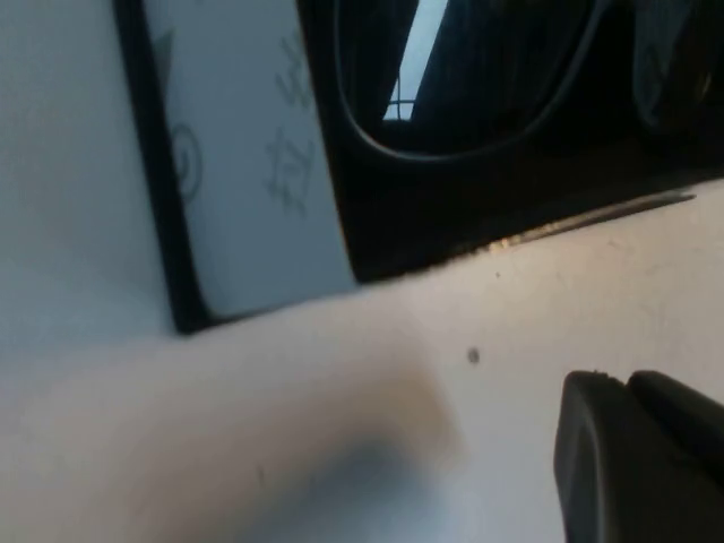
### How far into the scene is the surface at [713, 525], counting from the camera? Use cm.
Approximately 6.4 cm

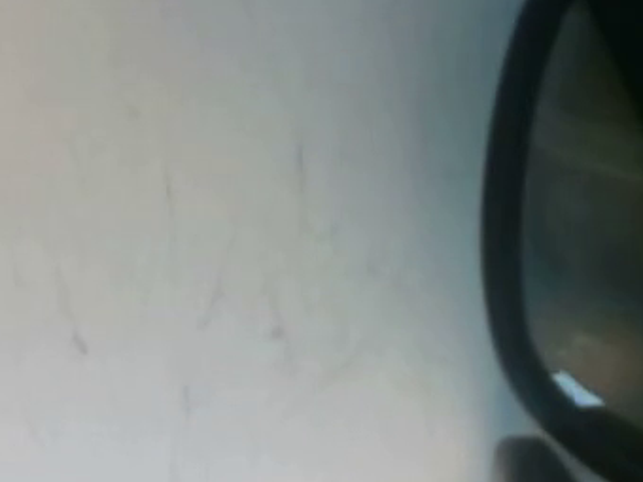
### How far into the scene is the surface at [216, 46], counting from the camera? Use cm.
Approximately 14.4 cm

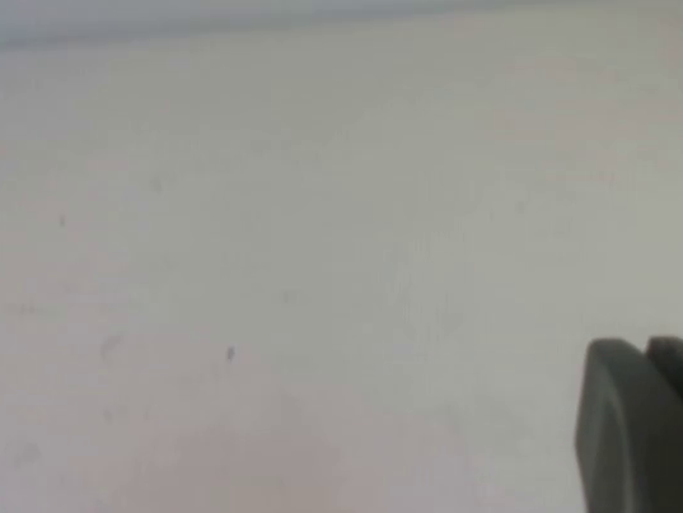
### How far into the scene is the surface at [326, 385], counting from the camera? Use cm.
Approximately 33.7 cm

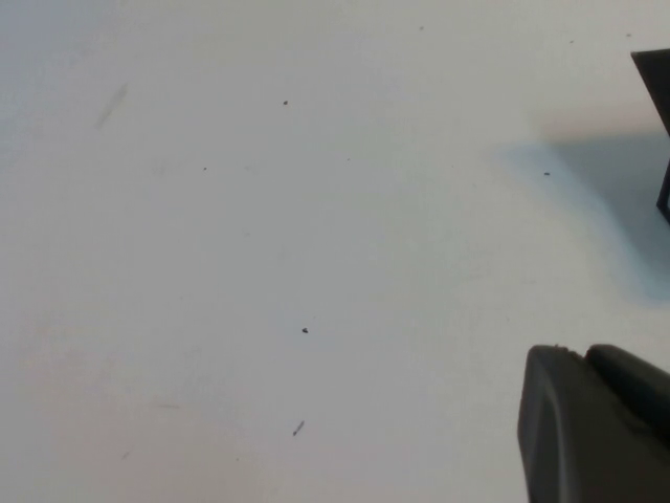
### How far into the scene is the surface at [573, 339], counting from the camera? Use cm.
Approximately 27.3 cm

